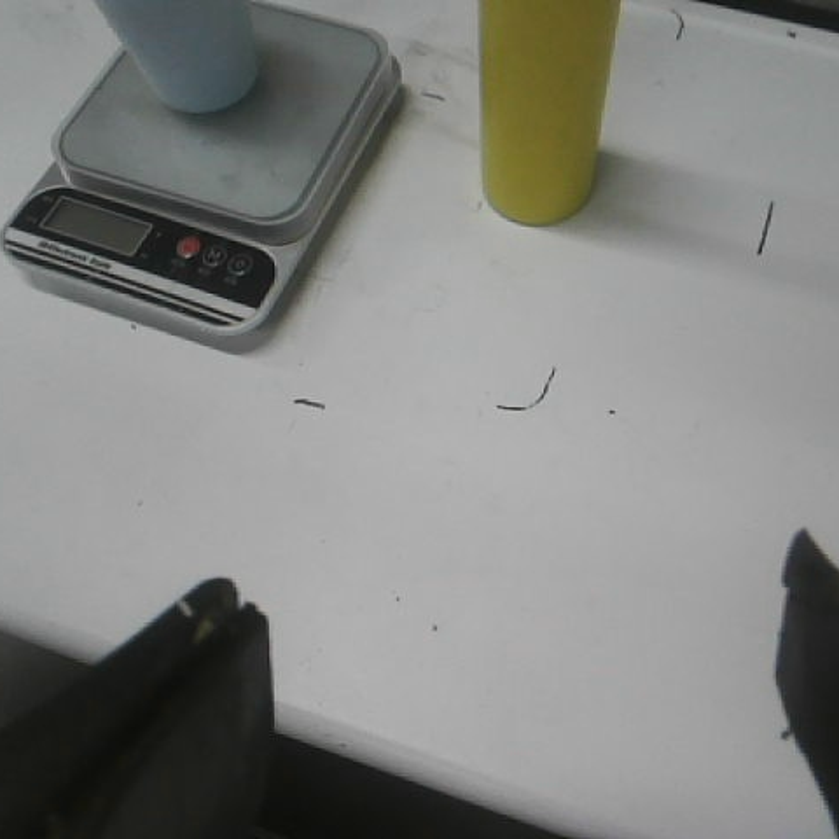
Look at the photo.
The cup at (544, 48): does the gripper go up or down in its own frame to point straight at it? up
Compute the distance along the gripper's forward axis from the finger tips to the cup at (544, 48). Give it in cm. approx. 29.8 centimetres
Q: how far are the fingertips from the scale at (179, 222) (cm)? approx. 38.6 centimetres
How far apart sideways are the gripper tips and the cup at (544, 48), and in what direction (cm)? 1.3 centimetres right
